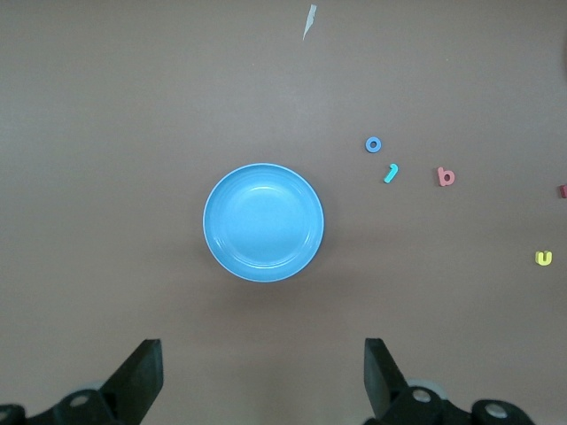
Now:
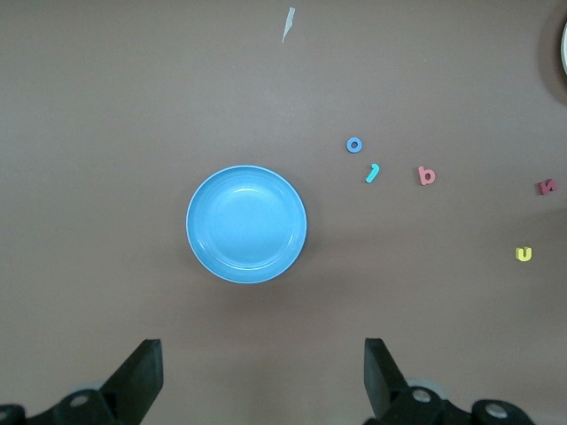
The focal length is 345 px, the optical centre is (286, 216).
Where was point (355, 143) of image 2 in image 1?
[374, 143]
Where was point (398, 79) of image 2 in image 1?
[419, 78]
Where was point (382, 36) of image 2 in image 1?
[404, 35]
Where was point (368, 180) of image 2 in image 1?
[387, 180]
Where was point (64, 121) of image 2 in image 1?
[84, 117]
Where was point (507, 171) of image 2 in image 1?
[528, 173]
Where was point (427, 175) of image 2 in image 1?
[446, 176]
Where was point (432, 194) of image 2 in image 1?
[451, 195]
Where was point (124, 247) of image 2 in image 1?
[141, 243]
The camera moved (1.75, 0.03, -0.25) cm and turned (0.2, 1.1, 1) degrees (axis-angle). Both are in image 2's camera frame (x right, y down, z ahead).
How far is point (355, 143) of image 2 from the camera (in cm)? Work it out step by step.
Match in image 1: (374, 143)
Lens distortion: small
Corrected for the turn = (374, 143) rotated by (-0.2, -1.1, -1) degrees = (366, 143)
Parallax in x = 366 - 355 = 11 px
Pixels from centre = 366 - 286 = 80 px
Depth = (focal length * move right - pixels from centre * move ahead) / parallax = (345 * 1.75 - 80 * (-0.25)) / 11 = (603.75 - (-20)) / 11 = 623.75 / 11 = 56.7 cm
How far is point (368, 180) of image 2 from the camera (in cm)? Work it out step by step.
Match in image 1: (387, 180)
Lens distortion: small
Corrected for the turn = (387, 180) rotated by (-0.2, -1.1, -1) degrees = (379, 180)
Parallax in x = 379 - 368 = 11 px
Pixels from centre = 379 - 286 = 93 px
Depth = (focal length * move right - pixels from centre * move ahead) / parallax = (345 * 1.75 - 93 * (-0.25)) / 11 = (603.75 - (-23.25)) / 11 = 627 / 11 = 57.0 cm
